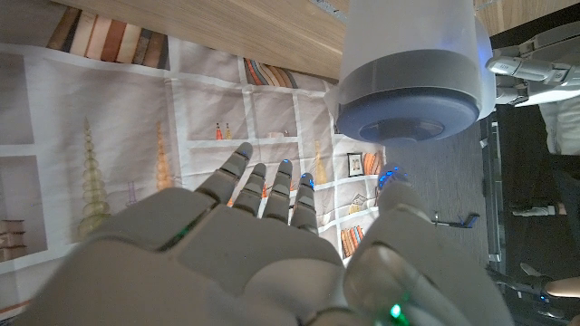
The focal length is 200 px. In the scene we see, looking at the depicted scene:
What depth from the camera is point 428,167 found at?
162.6 centimetres

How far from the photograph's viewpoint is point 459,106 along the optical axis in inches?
6.74

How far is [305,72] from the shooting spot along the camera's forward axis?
73.5 centimetres

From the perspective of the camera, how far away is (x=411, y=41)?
0.557ft

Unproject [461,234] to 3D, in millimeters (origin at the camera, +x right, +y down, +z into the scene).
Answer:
(1262, 449, 1521)

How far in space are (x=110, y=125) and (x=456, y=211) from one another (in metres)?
2.00

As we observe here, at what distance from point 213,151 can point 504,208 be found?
1.93 meters

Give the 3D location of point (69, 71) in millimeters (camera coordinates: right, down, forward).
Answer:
(-401, -164, 363)

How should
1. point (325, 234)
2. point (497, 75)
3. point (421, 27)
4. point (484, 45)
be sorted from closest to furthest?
point (421, 27) → point (484, 45) → point (497, 75) → point (325, 234)

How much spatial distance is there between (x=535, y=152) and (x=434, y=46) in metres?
1.74

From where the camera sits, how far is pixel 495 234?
4.741 ft

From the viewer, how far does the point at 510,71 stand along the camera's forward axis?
0.802ft

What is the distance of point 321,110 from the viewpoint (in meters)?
0.73

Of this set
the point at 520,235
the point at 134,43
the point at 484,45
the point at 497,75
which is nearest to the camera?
the point at 484,45

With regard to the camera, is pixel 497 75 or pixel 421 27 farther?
pixel 497 75

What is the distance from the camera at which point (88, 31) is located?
1.251 ft

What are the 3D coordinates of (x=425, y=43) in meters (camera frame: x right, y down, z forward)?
(0.109, -0.097, 0.167)

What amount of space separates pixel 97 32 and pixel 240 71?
0.976ft

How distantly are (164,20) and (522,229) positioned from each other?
212.2 centimetres

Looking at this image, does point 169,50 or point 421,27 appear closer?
point 421,27

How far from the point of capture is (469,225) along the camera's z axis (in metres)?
1.50

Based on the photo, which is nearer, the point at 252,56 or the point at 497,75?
the point at 497,75

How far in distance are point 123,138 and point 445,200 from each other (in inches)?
76.22
